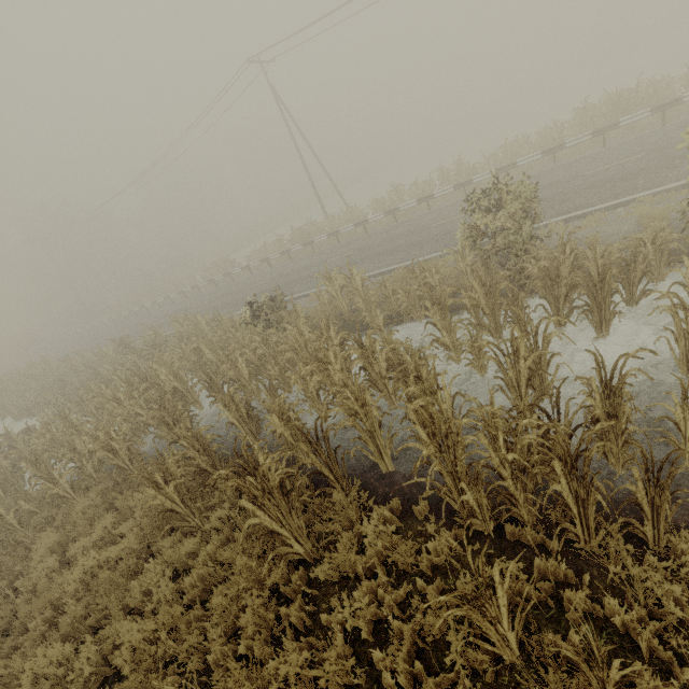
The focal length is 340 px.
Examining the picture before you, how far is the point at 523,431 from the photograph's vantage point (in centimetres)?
472

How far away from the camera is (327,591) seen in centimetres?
471

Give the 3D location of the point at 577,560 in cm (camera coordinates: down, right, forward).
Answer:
(241, 261, 385)

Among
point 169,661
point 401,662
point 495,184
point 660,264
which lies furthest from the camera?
point 495,184

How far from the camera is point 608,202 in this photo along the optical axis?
10234 mm

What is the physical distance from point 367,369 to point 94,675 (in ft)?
20.1

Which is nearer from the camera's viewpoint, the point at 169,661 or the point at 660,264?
the point at 169,661

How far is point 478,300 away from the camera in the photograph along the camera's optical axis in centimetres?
738

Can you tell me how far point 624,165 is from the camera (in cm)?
1188

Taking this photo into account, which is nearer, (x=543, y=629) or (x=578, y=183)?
(x=543, y=629)

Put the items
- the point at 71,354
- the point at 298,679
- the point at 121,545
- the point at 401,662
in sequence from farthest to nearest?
the point at 71,354 → the point at 121,545 → the point at 298,679 → the point at 401,662

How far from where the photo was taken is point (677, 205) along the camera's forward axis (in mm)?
8742

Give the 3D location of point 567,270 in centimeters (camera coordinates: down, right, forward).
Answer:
(-156, 474, 731)

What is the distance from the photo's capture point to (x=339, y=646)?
3.80 m

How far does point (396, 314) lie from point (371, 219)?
11.7 metres

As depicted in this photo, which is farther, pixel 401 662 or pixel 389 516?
pixel 389 516

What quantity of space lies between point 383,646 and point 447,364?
5364 millimetres

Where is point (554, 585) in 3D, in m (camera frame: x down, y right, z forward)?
(2.56, 2.24, 3.66)

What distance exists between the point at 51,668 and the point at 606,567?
7425 mm
